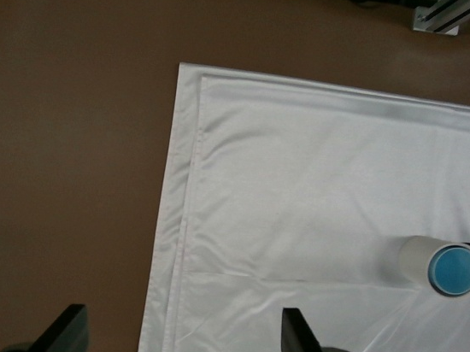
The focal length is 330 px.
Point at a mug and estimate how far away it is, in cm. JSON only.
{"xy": [421, 261], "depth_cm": 55.3}
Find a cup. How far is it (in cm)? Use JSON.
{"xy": [453, 270], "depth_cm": 52.6}
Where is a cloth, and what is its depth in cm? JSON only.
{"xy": [289, 176], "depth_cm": 60.1}
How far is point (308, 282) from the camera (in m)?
0.61
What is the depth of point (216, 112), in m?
0.59
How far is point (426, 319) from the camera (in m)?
0.62
